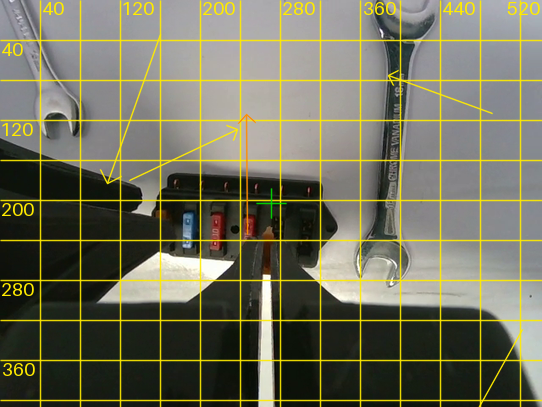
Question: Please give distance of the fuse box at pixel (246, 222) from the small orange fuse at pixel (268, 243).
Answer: around 3.9 centimeters

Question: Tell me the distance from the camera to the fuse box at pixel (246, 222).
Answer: around 17.4 centimeters

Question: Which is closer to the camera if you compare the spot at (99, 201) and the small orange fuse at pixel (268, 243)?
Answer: the small orange fuse at pixel (268, 243)

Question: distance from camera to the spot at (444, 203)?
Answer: around 19.6 centimeters

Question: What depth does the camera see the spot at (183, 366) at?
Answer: around 3.0 centimeters

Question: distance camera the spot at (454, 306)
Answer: around 21.1 centimeters

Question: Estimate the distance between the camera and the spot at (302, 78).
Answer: around 19.1 centimeters

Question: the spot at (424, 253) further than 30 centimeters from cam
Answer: no

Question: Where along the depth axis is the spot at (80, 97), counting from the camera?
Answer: around 20.6 centimeters

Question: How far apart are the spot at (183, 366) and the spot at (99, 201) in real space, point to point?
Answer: around 16.5 centimeters

